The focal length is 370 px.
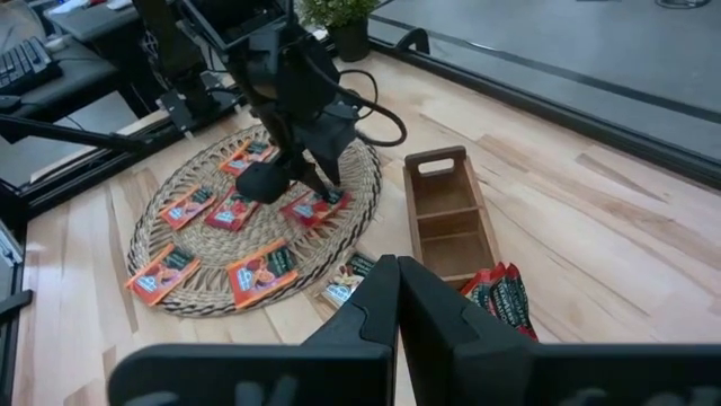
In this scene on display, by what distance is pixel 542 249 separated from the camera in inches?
14.80

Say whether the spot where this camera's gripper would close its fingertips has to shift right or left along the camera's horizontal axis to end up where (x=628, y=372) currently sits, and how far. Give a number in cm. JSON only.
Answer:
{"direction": "right", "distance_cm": 1.6}

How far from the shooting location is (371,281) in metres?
0.09

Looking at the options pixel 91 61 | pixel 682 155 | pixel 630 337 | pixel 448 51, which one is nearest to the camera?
pixel 630 337

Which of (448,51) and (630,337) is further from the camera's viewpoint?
(448,51)

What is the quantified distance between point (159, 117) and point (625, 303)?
84.1 cm

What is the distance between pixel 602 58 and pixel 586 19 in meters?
0.51

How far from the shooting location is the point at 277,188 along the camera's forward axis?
40.7 cm

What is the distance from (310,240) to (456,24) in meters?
2.88

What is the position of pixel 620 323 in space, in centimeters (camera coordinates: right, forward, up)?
(22.2, 31.2, -10.2)

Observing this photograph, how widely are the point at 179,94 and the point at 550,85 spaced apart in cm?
202.9

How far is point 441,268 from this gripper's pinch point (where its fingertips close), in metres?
0.28

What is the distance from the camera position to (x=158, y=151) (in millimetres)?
691

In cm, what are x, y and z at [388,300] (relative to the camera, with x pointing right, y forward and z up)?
(0.5, 7.5, -2.0)

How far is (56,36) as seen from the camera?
118.7 cm

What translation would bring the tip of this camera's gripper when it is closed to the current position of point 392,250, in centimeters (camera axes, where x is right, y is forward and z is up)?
(2.4, 30.6, -3.4)

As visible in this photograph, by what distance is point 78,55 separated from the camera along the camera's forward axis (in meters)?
1.03

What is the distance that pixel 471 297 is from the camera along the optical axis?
0.968 feet

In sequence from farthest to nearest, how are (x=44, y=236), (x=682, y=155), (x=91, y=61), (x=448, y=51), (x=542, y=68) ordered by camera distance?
(x=448, y=51)
(x=542, y=68)
(x=91, y=61)
(x=44, y=236)
(x=682, y=155)

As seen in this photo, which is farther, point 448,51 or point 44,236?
point 448,51

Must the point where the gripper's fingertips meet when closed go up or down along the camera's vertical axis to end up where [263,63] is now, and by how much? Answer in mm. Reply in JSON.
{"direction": "up", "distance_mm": 137}

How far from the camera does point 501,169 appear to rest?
46.3 cm

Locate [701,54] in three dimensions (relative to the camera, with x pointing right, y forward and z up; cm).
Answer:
(178.7, 191.7, 78.8)

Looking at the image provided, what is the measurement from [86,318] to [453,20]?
3090 millimetres

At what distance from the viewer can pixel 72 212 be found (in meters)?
0.62

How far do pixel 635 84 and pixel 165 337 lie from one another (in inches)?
92.26

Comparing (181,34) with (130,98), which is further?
(130,98)
